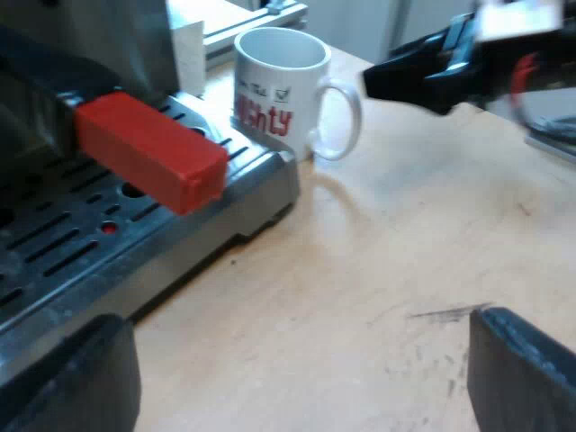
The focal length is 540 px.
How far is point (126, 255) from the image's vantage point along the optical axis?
0.315 metres

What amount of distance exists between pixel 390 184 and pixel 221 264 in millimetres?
185

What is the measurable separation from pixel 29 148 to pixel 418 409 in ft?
0.994

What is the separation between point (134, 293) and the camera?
31.9 cm

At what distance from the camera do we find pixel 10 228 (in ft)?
1.043

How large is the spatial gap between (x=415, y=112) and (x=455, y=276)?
0.250 m

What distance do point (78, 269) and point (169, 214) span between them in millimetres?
66

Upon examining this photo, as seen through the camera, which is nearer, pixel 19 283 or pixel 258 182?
pixel 19 283

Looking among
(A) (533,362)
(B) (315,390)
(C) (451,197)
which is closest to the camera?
(A) (533,362)

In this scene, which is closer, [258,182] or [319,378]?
[319,378]

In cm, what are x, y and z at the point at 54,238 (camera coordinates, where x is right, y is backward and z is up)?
(-13.8, -31.6, -0.5)

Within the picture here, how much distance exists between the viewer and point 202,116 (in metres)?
0.434

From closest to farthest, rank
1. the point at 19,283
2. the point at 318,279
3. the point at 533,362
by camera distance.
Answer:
the point at 533,362
the point at 19,283
the point at 318,279

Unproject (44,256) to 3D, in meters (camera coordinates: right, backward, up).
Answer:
(-0.139, -0.305, -0.015)

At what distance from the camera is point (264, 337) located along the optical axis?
1.154 ft

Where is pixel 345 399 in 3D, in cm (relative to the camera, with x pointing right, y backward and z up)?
(3.0, -32.6, -10.1)

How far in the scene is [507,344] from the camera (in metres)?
0.100

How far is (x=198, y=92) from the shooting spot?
56.4cm

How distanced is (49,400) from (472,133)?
0.564 meters

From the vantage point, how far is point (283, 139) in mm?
475

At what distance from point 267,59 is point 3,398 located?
455mm

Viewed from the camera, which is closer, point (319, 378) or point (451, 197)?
point (319, 378)

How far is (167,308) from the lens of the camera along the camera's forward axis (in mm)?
360
